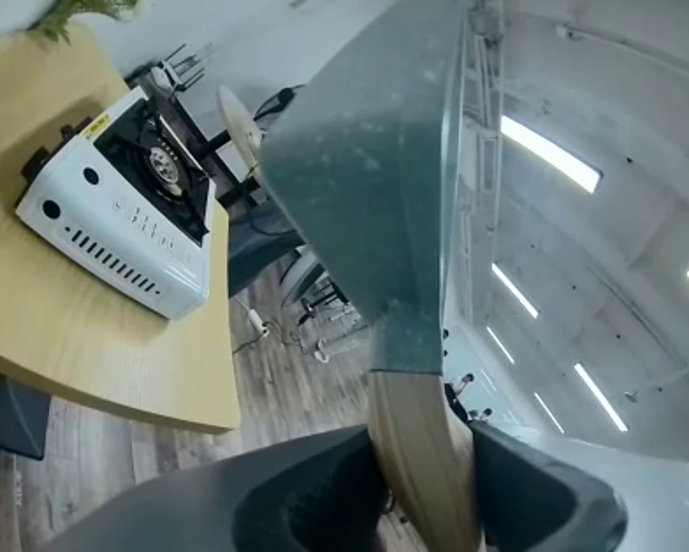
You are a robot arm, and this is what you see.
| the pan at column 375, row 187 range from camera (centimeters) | 7.4 |
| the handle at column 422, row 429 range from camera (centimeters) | 7.1 |
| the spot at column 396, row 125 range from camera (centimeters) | 7.4 |
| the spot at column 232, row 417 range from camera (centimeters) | 37.2 |
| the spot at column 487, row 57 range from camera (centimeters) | 209.3 |
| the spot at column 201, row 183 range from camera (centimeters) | 49.1 |
